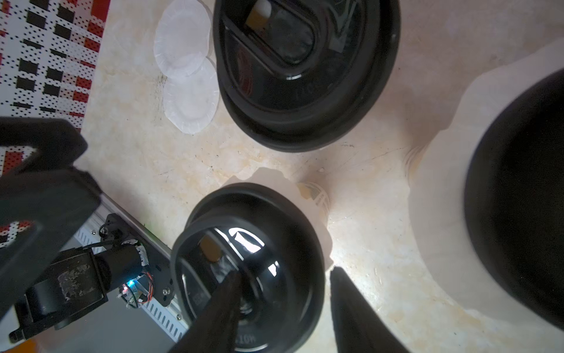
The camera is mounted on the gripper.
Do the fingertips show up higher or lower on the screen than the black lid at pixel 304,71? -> lower
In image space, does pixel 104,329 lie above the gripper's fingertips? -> no
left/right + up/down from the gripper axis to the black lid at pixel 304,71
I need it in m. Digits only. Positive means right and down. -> 0.008, -0.086
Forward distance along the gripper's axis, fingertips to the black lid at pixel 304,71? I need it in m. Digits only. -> 0.030
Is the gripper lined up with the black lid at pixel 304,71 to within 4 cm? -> no
